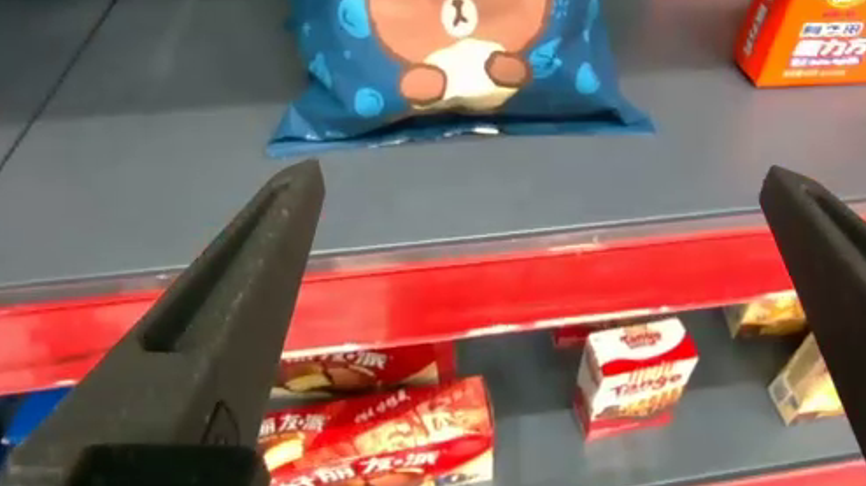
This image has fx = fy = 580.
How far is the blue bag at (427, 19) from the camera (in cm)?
31.0
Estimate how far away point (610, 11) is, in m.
0.446
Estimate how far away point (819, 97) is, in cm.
36.1
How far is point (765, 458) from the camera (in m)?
0.624
